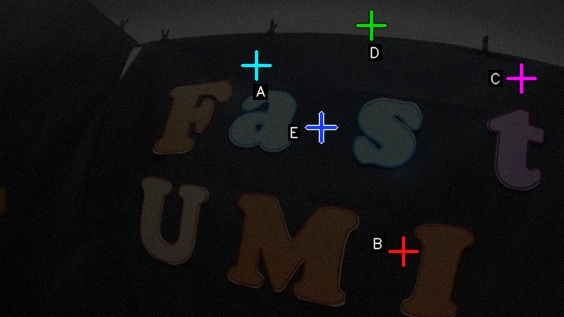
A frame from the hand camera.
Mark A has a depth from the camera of one hundred eight centimetres.
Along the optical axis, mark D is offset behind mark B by one hundred seven centimetres.
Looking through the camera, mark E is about ninety-four centimetres away.
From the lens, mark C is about eighty-one centimetres away.
